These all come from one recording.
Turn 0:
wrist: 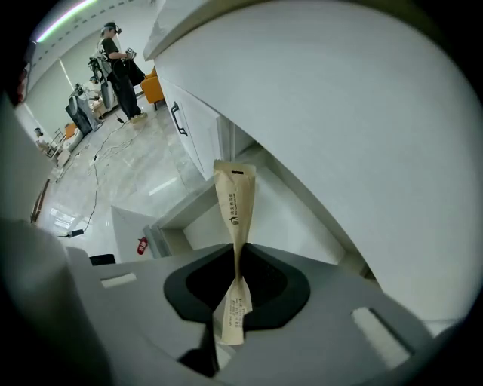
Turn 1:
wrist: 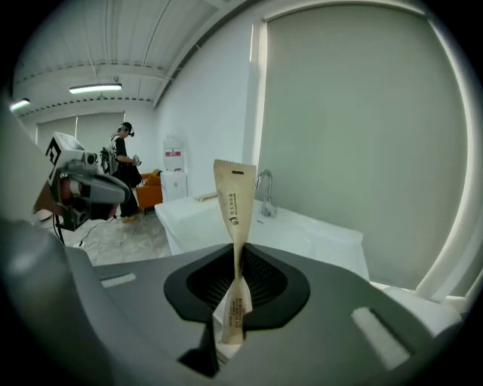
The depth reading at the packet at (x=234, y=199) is 11.7 centimeters.
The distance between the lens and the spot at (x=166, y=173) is 129.5 centimeters.
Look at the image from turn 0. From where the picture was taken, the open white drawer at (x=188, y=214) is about 16.2 centimeters away.
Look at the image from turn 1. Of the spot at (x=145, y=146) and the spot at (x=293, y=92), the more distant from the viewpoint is the spot at (x=145, y=146).
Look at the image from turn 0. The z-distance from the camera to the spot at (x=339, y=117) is 3.6 centimeters.
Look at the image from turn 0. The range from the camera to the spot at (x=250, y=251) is 9.5 centimeters.
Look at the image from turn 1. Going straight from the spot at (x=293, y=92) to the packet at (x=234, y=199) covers 82.9 centimeters.
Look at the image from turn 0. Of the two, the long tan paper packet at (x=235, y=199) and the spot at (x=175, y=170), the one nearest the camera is the long tan paper packet at (x=235, y=199).
